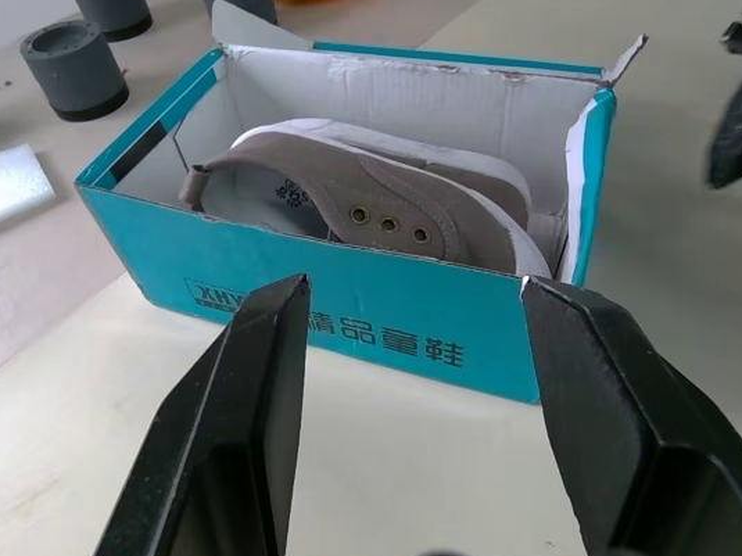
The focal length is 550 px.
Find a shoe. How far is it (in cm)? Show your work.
Pixel: (286, 182)
Edge pixels: (209, 163), (527, 236)
Apparent span = √((527 - 209)² + (236 - 163)²) = 326 px
Real span ≈ 13.7 cm
Depth = focal length · real span / apparent span = 550 · 13.7 / 326 = 23.1 cm
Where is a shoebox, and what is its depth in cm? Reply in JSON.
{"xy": [429, 318], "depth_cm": 21.8}
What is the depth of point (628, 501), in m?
0.064
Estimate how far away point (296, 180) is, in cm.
23.0
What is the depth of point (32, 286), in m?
0.326
